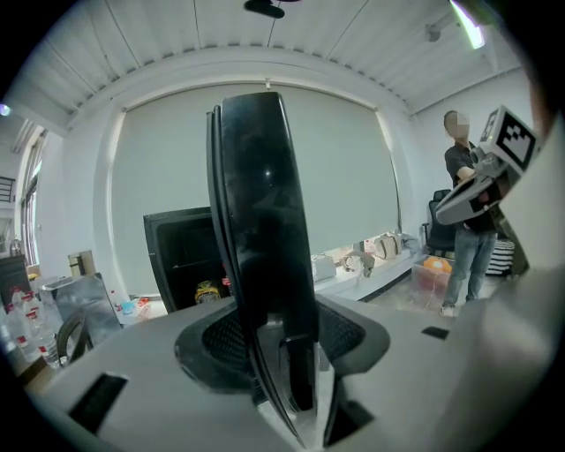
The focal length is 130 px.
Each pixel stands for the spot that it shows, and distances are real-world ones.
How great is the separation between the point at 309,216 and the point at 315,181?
368 mm

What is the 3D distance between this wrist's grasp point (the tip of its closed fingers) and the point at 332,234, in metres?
1.33

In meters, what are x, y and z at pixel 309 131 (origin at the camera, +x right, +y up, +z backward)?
(0.303, 1.040, -1.259)

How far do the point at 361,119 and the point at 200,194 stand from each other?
2312mm

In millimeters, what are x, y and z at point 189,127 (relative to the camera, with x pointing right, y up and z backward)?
(-897, 971, -961)

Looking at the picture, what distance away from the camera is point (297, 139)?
1.23m

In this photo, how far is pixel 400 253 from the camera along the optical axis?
134.7 cm

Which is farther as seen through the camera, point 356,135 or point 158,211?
point 356,135

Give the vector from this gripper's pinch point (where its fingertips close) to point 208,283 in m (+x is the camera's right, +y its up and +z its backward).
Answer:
(-0.334, -0.201, -0.418)

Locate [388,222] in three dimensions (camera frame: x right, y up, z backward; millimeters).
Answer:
(1509, 60, -1583)

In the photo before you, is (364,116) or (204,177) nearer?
(204,177)

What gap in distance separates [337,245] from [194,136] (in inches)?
71.21

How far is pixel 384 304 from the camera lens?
3.705 ft

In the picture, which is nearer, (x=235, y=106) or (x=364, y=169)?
(x=235, y=106)

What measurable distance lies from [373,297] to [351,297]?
0.40 metres

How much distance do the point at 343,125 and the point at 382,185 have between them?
37.74 inches

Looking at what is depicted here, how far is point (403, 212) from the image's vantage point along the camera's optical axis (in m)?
1.64

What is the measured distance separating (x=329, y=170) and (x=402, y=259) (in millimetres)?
1437

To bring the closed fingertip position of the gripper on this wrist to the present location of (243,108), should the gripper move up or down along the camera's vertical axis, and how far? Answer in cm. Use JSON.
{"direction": "up", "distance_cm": 13.5}

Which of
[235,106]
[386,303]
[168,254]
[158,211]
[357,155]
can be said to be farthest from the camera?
[357,155]

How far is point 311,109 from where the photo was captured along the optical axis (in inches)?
49.74

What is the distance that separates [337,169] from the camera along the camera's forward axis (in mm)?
1347

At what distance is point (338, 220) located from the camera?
1.35 m

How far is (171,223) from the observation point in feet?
1.07

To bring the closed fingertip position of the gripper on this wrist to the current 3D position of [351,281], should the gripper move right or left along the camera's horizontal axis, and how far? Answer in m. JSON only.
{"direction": "right", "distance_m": 0.656}

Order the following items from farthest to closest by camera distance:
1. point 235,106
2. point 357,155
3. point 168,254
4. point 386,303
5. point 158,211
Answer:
1. point 357,155
2. point 386,303
3. point 158,211
4. point 168,254
5. point 235,106

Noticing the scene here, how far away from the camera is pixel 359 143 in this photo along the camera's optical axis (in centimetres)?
143.7
